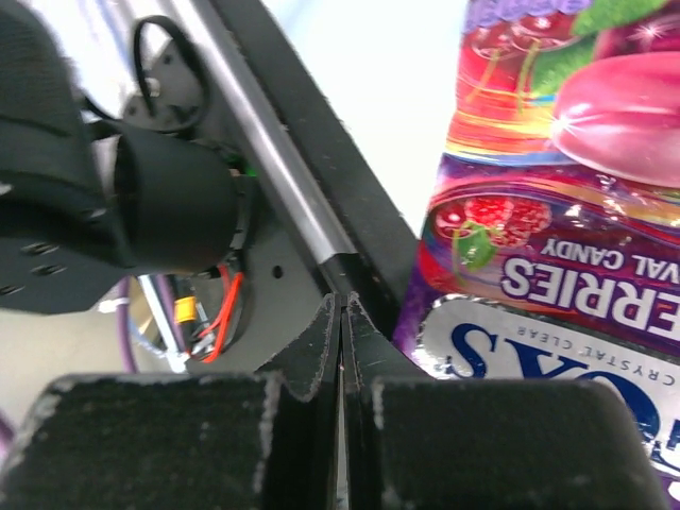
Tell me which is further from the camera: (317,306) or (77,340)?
(77,340)

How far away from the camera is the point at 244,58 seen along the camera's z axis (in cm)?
22.6

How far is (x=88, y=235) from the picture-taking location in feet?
0.400

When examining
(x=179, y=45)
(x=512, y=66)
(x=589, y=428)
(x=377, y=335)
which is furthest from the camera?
(x=179, y=45)

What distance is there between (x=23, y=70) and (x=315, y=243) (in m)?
0.117

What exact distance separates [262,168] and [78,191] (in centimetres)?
10.2

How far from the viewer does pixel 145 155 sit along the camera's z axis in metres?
0.151

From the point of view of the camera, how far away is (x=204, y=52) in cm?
22.7

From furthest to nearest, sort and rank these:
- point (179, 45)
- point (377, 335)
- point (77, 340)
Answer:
point (77, 340) > point (179, 45) > point (377, 335)

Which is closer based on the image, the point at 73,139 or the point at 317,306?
the point at 73,139

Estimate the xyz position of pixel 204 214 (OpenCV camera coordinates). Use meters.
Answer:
(-0.059, -0.018, 0.173)

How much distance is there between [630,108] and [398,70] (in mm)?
93

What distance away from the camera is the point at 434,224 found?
143mm

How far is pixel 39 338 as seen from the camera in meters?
0.337

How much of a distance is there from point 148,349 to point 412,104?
20.6 centimetres

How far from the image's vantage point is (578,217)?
11.3 cm

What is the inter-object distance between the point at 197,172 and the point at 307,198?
0.168 ft

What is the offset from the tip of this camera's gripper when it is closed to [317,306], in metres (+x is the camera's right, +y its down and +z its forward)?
(-0.011, 0.004, 0.033)

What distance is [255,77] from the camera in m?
0.223

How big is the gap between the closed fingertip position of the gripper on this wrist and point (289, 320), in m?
0.050

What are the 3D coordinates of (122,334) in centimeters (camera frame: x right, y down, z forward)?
(-13.7, 4.7, 25.4)

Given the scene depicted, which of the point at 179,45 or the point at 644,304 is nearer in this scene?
the point at 644,304

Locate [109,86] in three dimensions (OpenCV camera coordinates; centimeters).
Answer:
(-15.9, -11.6, 27.9)

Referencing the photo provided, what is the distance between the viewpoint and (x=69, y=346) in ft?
1.015

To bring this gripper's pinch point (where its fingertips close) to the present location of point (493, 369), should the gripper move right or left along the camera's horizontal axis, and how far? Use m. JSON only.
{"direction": "right", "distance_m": 0.047}

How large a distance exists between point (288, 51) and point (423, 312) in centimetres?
14.9

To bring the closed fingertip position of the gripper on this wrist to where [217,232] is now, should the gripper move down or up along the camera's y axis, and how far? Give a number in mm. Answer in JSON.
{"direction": "up", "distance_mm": 28}
